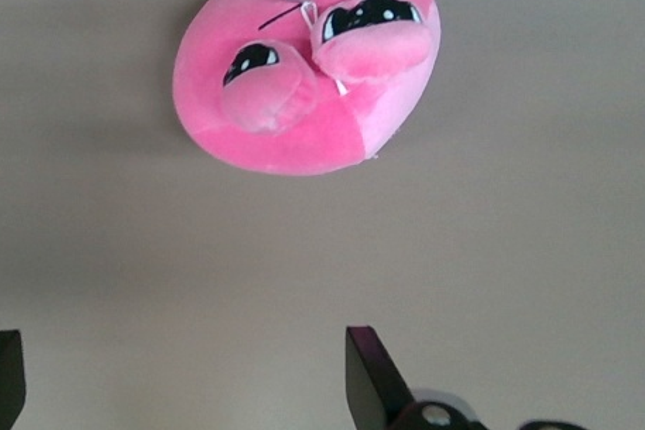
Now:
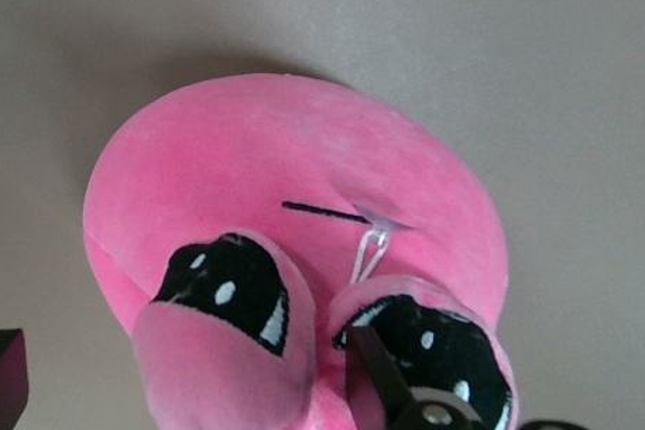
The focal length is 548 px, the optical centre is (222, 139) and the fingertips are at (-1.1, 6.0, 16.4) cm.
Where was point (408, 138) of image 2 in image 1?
out of view
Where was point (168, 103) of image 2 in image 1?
[184, 41]
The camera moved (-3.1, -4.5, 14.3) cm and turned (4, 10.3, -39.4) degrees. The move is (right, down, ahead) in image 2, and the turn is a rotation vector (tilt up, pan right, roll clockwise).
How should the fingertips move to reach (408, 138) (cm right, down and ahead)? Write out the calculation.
Match in image 1: out of view, so can't triangulate
Depth ≈ 25.6 cm
Right of the camera = (x - centre x) * depth / focal length = (408 - 222) * 25.6 / 548 = 8.7 cm
Down from the camera = (y - centre y) * depth / focal length = (138 - 139) * 25.6 / 548 = 0.0 cm
From the fingertips = (right, down, depth) - fingertips = (8.7, 0.0, 25.6) - (-1.1, 6.0, 16.4) = (9.8, -6.0, 9.2) cm
Is that point where the fingertips would close? no
